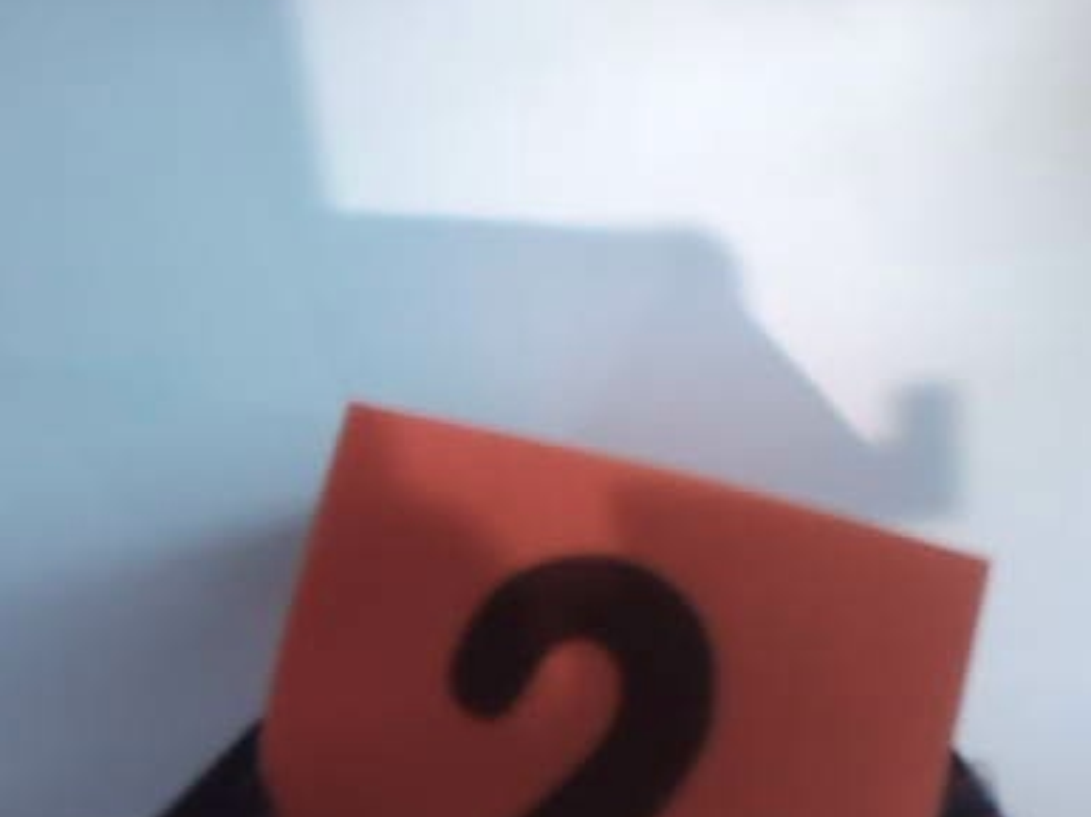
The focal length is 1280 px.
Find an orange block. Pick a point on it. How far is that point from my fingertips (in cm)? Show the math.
Where the fingertips would meet: pixel (596, 761), depth ≈ 9.5 cm
Orange block: pixel (589, 688), depth ≈ 9.0 cm
Ahead = object depth − fingertip depth = 9.0 − 9.5 = -0.5 cm
Right of the fingertips ≈ 0.0 cm
Down from the fingertips ≈ -0.7 cm
Straight-line distance = √(ahead² + right² + down²) = √((-0.5)² + 0.0² + (-0.7)²) = 0.9 cm
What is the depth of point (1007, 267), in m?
0.16
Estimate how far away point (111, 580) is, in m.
0.15
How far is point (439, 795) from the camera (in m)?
0.09
